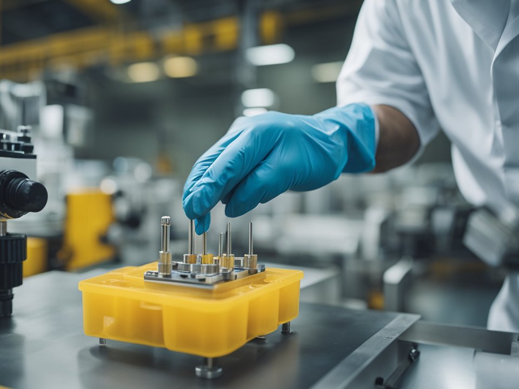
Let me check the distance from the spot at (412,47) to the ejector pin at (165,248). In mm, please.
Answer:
571 millimeters
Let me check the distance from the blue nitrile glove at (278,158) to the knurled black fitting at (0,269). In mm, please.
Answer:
341 millimeters
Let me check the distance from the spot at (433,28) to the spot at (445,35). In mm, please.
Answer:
25 millimeters
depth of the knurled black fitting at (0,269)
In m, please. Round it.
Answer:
0.68 meters
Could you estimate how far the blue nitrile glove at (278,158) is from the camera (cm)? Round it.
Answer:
71 centimeters
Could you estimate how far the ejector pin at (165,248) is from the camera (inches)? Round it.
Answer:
23 inches
